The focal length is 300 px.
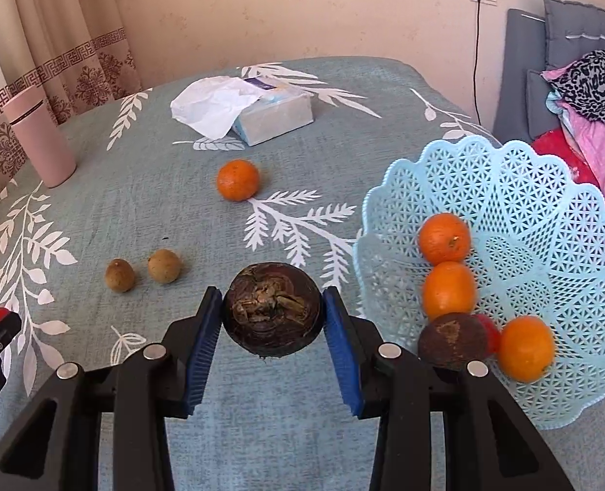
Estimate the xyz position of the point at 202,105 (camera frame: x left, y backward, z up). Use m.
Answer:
(0.118, -0.320, 0.168)

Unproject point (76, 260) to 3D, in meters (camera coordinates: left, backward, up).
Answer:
(0.226, -0.241, -0.021)

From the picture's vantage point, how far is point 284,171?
0.297 meters

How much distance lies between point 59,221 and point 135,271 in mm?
166

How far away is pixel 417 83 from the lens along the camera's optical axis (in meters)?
0.415

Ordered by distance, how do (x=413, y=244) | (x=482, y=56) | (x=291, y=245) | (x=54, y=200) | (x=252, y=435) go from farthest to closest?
1. (x=482, y=56)
2. (x=54, y=200)
3. (x=291, y=245)
4. (x=413, y=244)
5. (x=252, y=435)

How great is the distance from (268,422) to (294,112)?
0.316 m

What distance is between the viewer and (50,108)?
1.544 ft

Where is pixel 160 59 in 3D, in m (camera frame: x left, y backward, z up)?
(0.546, -0.923, 0.731)

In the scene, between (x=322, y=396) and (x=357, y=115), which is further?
(x=357, y=115)

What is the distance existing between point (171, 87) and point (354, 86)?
0.318m

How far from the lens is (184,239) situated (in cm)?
25.1

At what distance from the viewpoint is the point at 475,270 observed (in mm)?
197

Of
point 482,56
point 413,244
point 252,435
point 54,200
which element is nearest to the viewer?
point 252,435

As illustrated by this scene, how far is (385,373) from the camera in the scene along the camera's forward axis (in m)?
0.075

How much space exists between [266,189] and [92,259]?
188mm

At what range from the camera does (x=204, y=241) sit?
0.810 ft

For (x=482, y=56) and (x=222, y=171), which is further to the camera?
(x=482, y=56)

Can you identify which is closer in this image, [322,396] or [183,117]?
[322,396]

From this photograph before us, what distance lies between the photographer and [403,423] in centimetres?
5.5

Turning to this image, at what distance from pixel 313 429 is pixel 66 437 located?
0.138m

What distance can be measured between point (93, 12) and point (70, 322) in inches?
45.07

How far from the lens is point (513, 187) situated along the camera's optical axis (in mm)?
207
